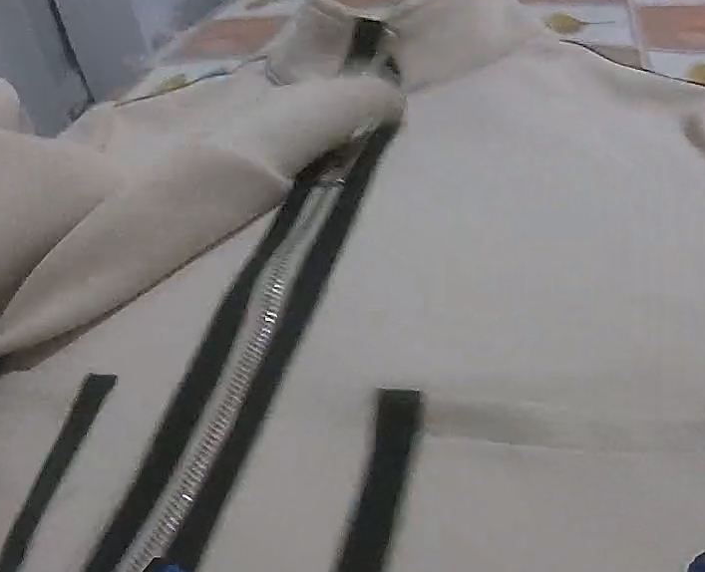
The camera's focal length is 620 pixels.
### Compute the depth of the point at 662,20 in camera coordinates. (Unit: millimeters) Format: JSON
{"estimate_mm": 415}

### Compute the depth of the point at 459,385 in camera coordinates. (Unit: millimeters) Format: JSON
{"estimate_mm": 194}

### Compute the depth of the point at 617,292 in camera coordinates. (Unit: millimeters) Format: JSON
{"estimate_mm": 204}

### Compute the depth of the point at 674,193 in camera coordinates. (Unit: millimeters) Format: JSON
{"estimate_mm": 241}

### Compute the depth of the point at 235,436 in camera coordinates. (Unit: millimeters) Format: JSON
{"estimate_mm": 204}

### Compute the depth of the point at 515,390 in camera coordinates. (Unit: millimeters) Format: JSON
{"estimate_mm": 187}

